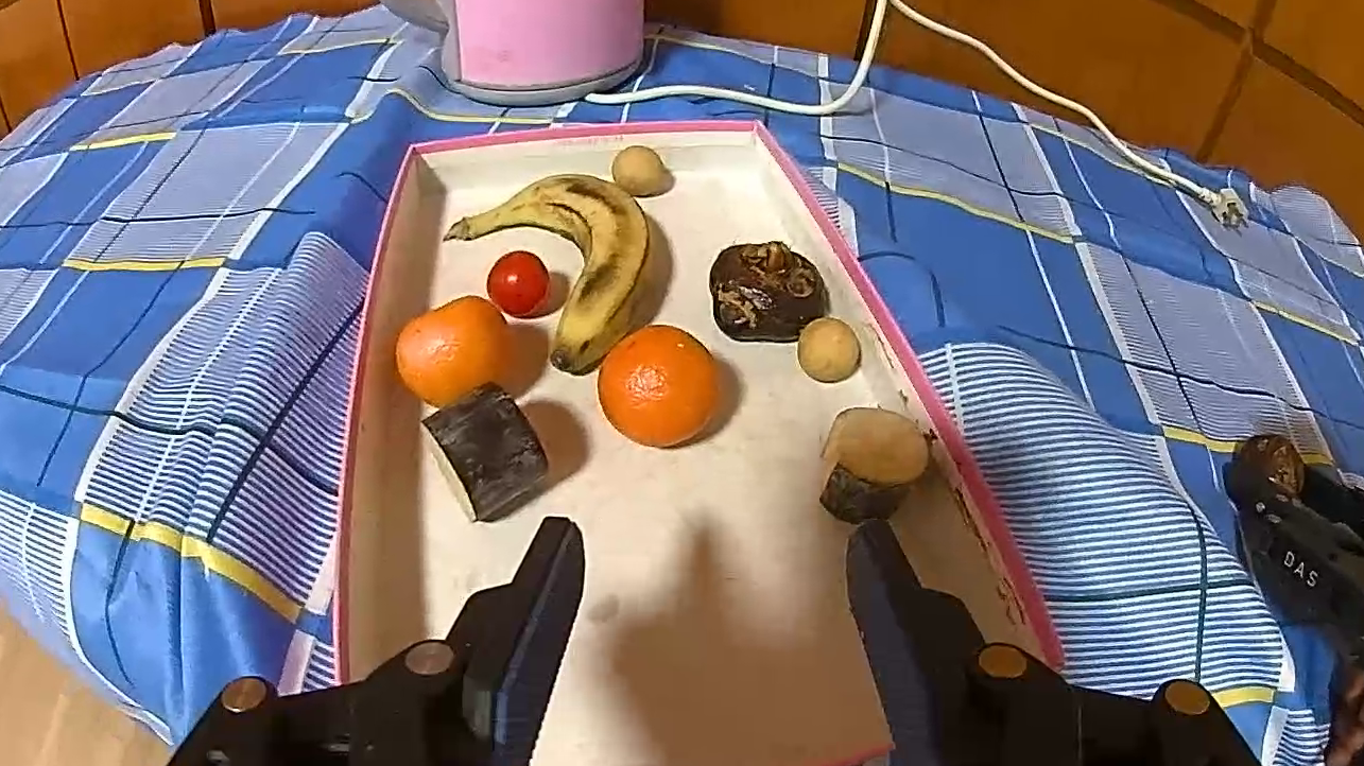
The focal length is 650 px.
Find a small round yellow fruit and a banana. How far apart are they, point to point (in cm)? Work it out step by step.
Small round yellow fruit: at (826, 351), depth ≈ 23.7 cm
Banana: at (590, 212), depth ≈ 26.9 cm
Offset across the image ≈ 11.1 cm
Depth offset = 26.9 − 23.7 = 3.2 cm
Distance = √(offset across the image² + depth offset²) = √(11.1² + 3.2²) = 11.6 cm
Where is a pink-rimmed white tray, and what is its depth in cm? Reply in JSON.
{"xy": [714, 672], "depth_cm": 16.9}
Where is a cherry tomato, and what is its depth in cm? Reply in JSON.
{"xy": [519, 279], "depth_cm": 24.3}
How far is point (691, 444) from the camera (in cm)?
22.2
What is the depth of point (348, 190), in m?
0.277
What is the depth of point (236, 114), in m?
0.378
